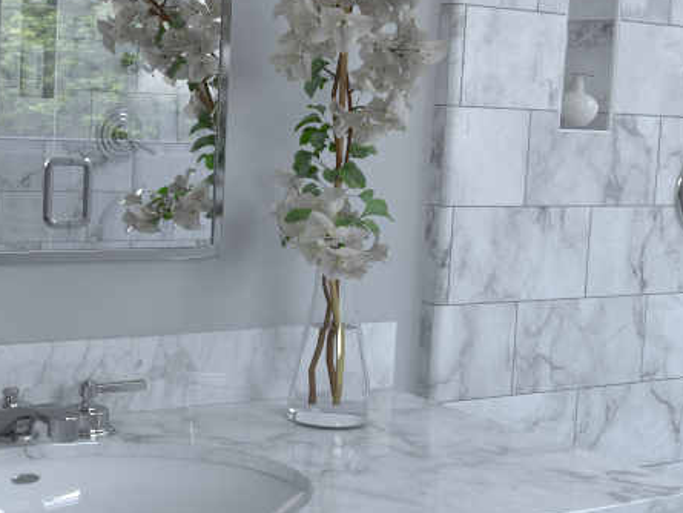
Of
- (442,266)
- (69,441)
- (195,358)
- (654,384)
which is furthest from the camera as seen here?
(654,384)

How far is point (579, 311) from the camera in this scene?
188 inches

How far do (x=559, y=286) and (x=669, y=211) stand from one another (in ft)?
1.50

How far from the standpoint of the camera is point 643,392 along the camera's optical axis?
181 inches

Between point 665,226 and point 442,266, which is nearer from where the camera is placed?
point 442,266

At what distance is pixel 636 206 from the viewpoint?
15.9 feet

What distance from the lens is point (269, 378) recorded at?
2077mm

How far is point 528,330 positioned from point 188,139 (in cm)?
304

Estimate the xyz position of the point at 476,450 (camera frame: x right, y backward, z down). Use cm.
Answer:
(18, -185, 26)

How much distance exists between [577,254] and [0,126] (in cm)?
335

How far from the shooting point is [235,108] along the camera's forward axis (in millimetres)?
2005

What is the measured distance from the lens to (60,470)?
1.75m

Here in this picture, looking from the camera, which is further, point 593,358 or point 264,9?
point 593,358

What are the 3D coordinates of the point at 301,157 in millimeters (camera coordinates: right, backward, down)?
(-56, -1893, -138)

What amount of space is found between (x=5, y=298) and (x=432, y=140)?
77cm

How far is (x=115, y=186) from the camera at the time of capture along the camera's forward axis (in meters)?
1.87

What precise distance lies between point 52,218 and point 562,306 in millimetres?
3199

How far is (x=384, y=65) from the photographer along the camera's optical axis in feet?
5.86

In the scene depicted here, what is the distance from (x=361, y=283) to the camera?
2188 millimetres

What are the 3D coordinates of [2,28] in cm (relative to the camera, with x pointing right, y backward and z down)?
(-44, -174, -30)

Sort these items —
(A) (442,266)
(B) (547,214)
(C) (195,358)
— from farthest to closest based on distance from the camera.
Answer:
(B) (547,214) → (A) (442,266) → (C) (195,358)

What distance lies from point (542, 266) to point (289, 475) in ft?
10.7

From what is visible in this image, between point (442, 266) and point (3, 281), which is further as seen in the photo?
point (442, 266)
